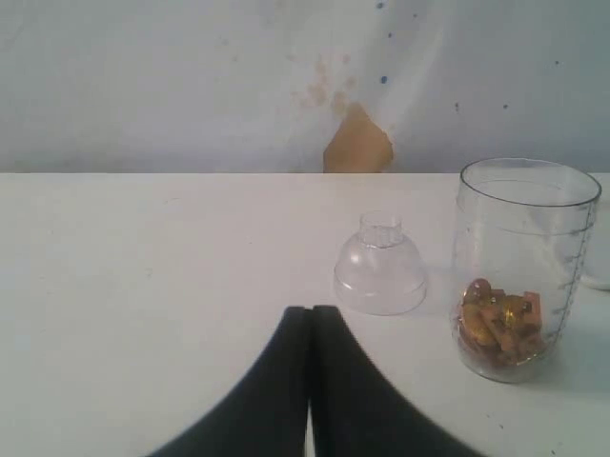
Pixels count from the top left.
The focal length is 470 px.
1. Looking at this photo, what's the depth of the spot at pixel (196, 347)?
Approximately 32.9 centimeters.
2. Looking at this photo, what's the depth of the spot at pixel (141, 141)?
Approximately 62.6 centimeters.
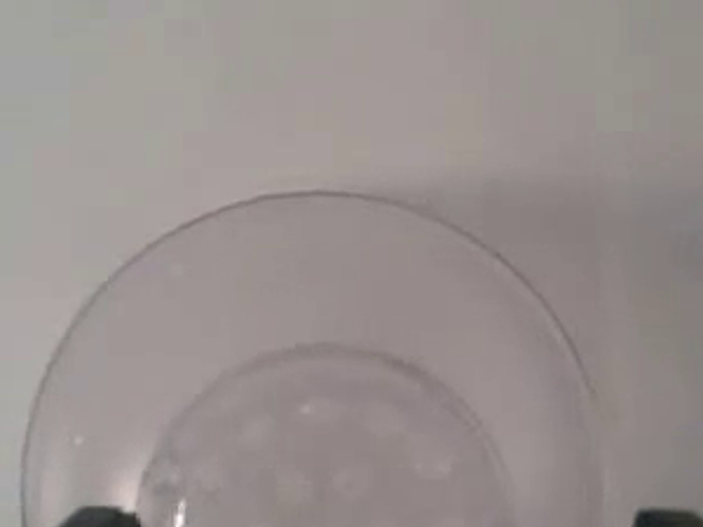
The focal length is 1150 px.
3. Looking at this photo, what's the depth of the spot at pixel (664, 174)?
Approximately 19.6 centimeters.
4. Looking at this photo, what's the depth of the spot at pixel (78, 497)?
Approximately 18.9 centimeters.
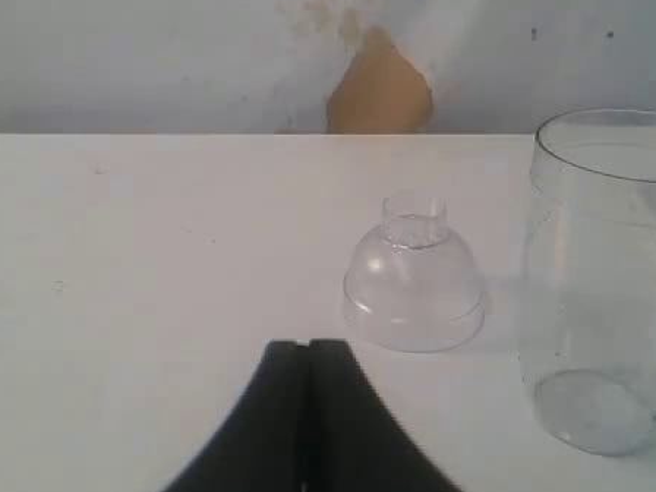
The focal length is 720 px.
5. Looking at this photo, what's the depth of the spot at pixel (27, 169)?
Approximately 55.2 centimeters.
6. Looking at this photo, what's the depth of the spot at pixel (608, 25)?
Approximately 56.1 centimeters.
